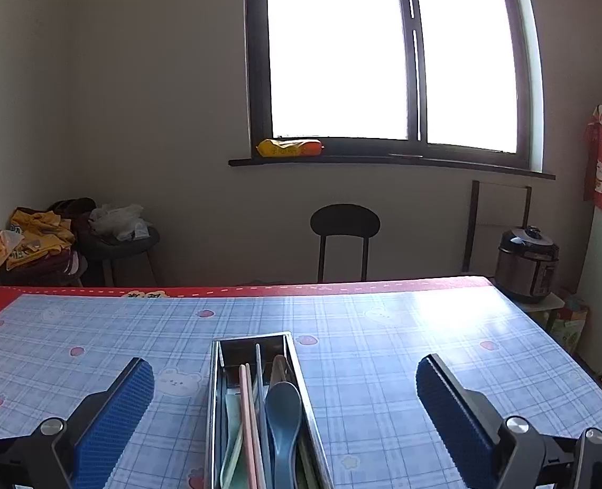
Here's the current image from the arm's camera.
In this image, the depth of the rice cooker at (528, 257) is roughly 101.8 centimeters.
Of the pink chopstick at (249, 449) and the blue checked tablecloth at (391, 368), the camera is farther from the blue checked tablecloth.
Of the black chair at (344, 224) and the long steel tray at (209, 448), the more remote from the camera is the black chair.
